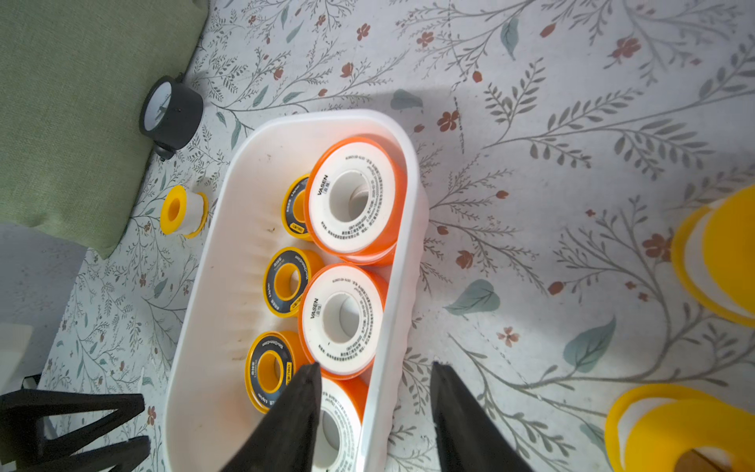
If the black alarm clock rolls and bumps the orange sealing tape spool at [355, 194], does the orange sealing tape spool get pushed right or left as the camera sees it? right
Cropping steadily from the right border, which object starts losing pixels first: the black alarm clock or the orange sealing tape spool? the orange sealing tape spool
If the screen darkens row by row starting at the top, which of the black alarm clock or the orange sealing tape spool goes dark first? the black alarm clock
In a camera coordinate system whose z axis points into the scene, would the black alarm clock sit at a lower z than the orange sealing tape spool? no
